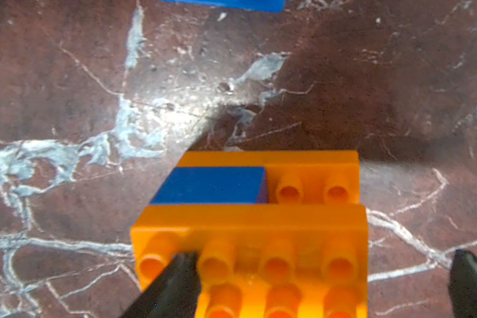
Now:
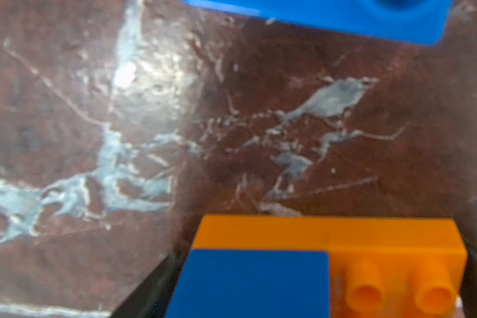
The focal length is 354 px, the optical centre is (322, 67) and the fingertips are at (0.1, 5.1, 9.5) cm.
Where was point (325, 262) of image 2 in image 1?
[261, 172]
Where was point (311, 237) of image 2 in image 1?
[254, 159]
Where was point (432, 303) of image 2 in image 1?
[334, 198]
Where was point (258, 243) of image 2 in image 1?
[219, 163]
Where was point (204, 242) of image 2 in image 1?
[183, 164]
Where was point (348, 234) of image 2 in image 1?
[280, 157]
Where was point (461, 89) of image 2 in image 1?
[345, 56]
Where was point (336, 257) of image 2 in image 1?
[270, 170]
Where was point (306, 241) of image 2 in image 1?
[250, 162]
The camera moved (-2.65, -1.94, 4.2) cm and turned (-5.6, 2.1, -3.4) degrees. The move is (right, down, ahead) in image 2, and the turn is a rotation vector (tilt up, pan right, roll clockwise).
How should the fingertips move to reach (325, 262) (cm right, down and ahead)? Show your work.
Same point in image 1: (261, 172)
Lens distortion: small
Corrected for the turn = (261, 172) rotated by (5.6, -2.1, 3.4) degrees = (244, 132)
Shift in y = 132 − 262 = -130 px
Pixels from centre = 132 − 67 = 65 px
Depth = (focal length × move down − pixels from centre × move ahead) / shift = (354 × (-1.94) − 65 × 4.2) / (-130) = (-686.76 − 273) / (-130) = -959.76 / (-130) = 7.4 cm
Right of the camera ≈ 0.1 cm
Down from the camera ≈ 3.8 cm
Offset = (right, down, depth) − fingertips = (0.1, 3.8, 7.4) − (0.1, 5.1, 9.5) = (0.0, -1.3, -2.1) cm
Would closing now pinch that exact spot? no
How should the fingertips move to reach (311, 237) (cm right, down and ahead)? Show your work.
Same point in image 1: (254, 159)
Lens distortion: small
Corrected for the turn = (254, 159) rotated by (5.6, -2.1, 3.4) degrees = (238, 119)
Shift in y = 119 − 237 = -118 px
Pixels from centre = 119 − 67 = 52 px
Depth = (focal length × move down − pixels from centre × move ahead) / shift = (354 × (-1.94) − 52 × 4.2) / (-118) = (-686.76 − 218.4) / (-118) = -905.16 / (-118) = 7.7 cm
Right of the camera ≈ -0.2 cm
Down from the camera ≈ 3.4 cm
Offset = (right, down, depth) − fingertips = (-0.2, 3.4, 7.7) − (0.1, 5.1, 9.5) = (-0.3, -1.7, -1.8) cm
Would closing now pinch that exact spot? no
